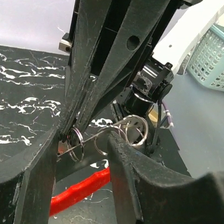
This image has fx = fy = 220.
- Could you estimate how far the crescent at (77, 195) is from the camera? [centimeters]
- The camera depth at the crescent at (77, 195) is 18.5 centimeters.
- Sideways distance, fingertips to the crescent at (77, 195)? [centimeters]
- The left-right offset of the crescent at (77, 195) with respect to the end effector is 0.4 centimeters left.
